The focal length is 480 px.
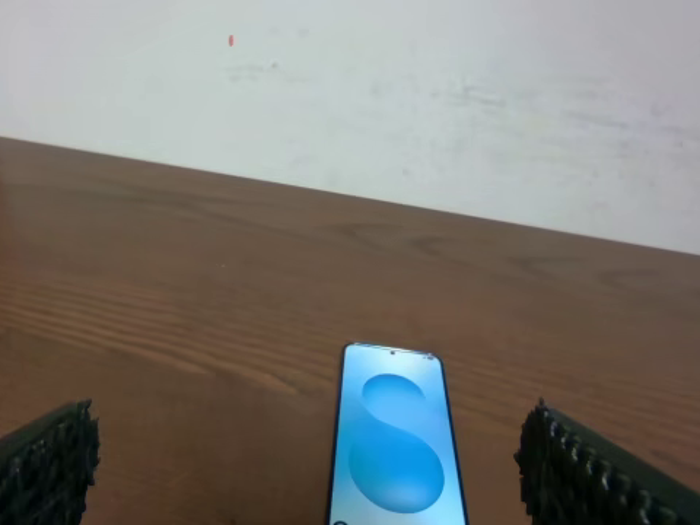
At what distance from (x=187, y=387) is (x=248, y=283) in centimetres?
13.0

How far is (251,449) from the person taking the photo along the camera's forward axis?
0.913 ft

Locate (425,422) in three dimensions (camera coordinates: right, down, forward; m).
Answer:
(0.048, 0.103, 0.308)

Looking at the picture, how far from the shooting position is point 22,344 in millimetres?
316

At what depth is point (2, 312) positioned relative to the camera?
33.9 cm

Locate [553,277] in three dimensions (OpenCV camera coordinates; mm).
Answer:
(212, 16, 515)

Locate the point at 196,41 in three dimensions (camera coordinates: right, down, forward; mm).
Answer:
(-182, -261, 544)

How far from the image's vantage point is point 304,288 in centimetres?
42.9

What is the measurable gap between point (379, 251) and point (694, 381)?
0.948ft

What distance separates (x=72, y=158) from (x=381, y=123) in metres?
0.409

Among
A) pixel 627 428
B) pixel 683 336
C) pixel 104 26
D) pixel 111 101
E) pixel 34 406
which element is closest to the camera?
pixel 34 406

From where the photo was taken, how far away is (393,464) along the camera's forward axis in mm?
277

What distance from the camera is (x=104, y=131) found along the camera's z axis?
0.608 meters

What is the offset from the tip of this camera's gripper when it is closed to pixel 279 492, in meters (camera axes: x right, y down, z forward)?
(-0.031, 0.093, 0.164)

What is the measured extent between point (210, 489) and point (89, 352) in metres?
0.142

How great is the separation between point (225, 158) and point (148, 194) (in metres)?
0.117

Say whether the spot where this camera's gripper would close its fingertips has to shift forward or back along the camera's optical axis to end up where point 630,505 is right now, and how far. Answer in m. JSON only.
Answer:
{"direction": "back", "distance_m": 0.028}

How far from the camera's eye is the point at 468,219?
61.0 cm

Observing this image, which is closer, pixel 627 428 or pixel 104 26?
pixel 627 428

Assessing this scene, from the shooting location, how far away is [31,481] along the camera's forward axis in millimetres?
71

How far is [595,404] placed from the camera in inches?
14.15

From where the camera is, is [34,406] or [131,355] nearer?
[34,406]

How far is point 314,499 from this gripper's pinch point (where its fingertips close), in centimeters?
19.1

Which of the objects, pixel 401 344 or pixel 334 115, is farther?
pixel 334 115

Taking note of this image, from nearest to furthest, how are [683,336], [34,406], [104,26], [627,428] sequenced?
1. [34,406]
2. [627,428]
3. [683,336]
4. [104,26]

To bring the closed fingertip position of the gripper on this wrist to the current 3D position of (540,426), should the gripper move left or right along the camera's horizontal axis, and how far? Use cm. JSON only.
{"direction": "right", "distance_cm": 4.4}

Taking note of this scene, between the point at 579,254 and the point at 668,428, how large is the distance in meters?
0.259
